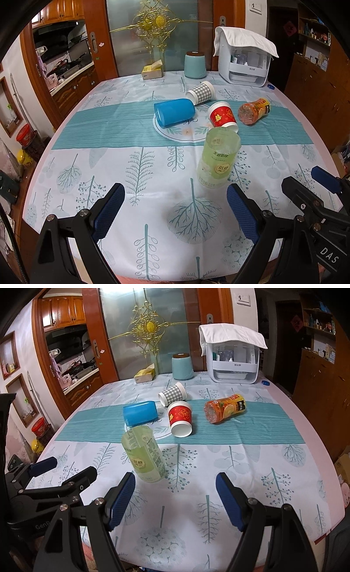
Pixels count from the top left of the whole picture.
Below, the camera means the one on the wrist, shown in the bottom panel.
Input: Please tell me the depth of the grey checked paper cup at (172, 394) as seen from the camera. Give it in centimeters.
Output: 43.8 cm
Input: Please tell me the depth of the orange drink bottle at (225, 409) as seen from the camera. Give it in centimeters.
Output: 34.4 cm
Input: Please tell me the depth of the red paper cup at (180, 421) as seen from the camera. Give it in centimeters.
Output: 31.6 cm
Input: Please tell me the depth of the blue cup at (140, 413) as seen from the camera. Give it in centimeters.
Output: 38.1 cm
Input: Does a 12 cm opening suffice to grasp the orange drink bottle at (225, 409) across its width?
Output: yep
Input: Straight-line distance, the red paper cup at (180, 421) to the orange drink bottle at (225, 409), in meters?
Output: 0.134 m
